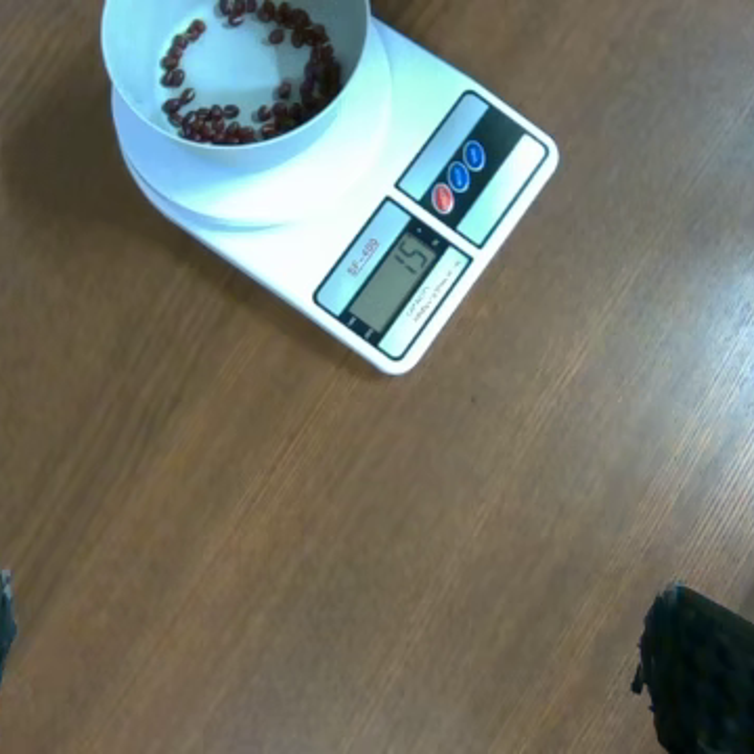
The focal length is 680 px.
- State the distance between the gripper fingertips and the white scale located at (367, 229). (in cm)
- Straight-line range from the fingertips to the white scale: 27.6 centimetres.
